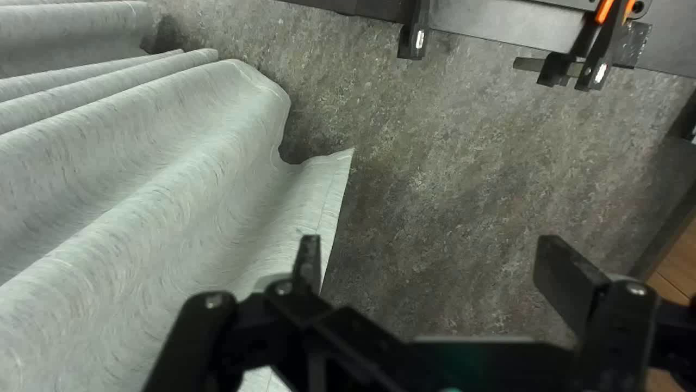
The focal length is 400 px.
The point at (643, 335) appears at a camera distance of 88 millimeters.
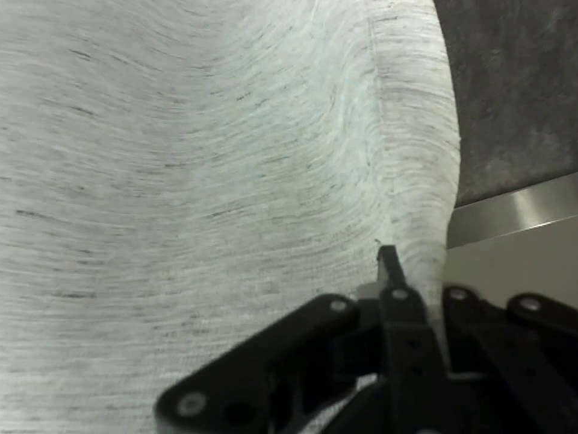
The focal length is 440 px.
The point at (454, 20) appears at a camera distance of 1448 millimeters.
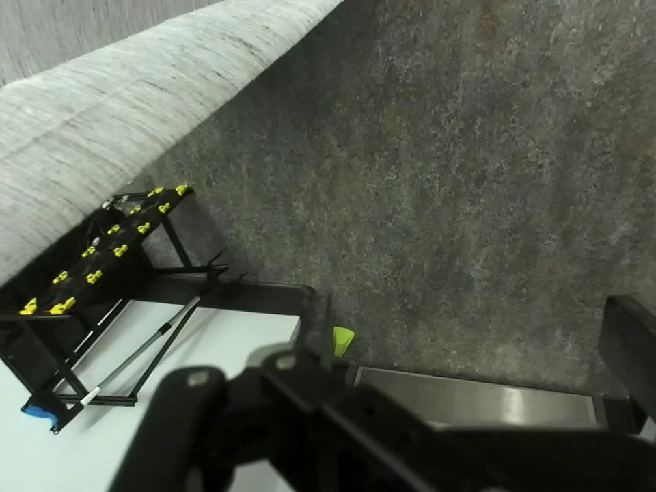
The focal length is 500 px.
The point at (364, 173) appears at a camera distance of 1660 millimeters.
